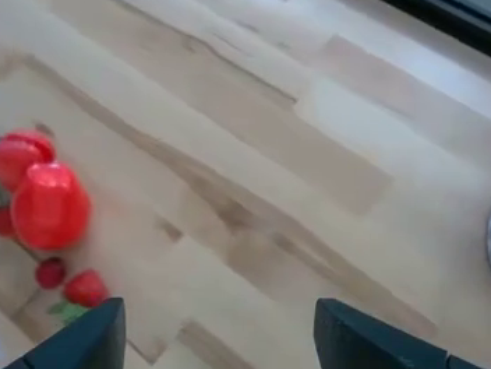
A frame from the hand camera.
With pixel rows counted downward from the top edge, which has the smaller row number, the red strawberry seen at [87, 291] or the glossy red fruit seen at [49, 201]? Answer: the glossy red fruit
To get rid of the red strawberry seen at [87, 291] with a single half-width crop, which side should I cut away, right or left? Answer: left
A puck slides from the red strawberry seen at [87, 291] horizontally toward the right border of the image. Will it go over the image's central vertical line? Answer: yes
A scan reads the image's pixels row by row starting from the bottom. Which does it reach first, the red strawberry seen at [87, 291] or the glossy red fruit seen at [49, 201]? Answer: the red strawberry
